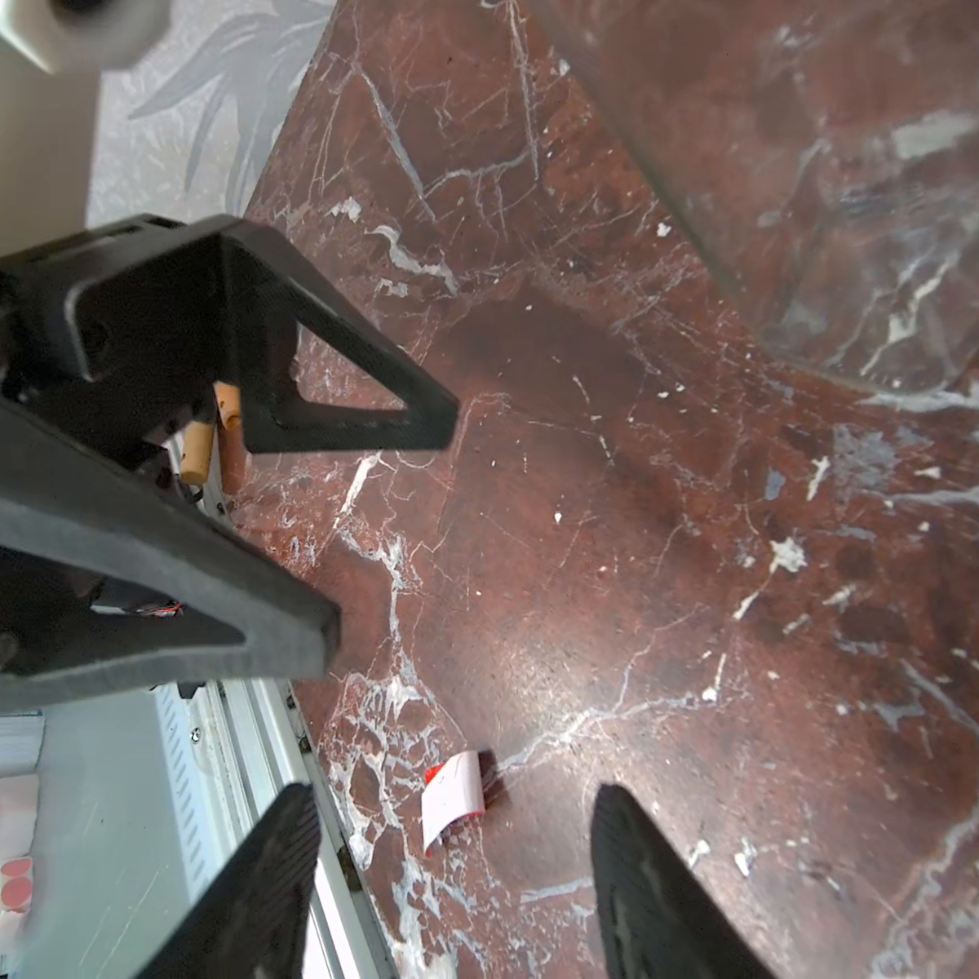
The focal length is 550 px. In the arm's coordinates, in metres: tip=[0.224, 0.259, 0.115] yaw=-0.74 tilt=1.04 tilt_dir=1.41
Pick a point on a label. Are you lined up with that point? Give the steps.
Label: at (450, 801)
Spot straight below the gripper: (696, 764)
Gap right in the image ~ -0.099 m
Gap up in the image ~ -0.019 m
Image right, in the arm's axes = (cos(yaw), sin(yaw)) = (cos(-0.74), sin(-0.74)) = (0.738, -0.674)
Image up, in the arm's axes = (-sin(yaw), cos(yaw)) = (0.674, 0.738)
Move = gap right * image right + gap up * image up = -0.099 * (0.738, -0.674) + (-0.019) * (0.674, 0.738) = (-0.086, 0.053) m
Target = tip + move = (0.224, 0.259) + (-0.086, 0.053) = (0.138, 0.312) m
Distance to move = sqrt((-0.086)**2 + 0.053**2) = 0.101 m
Lined up (within 0.02 m)? 0.101 >= 0.02, so no
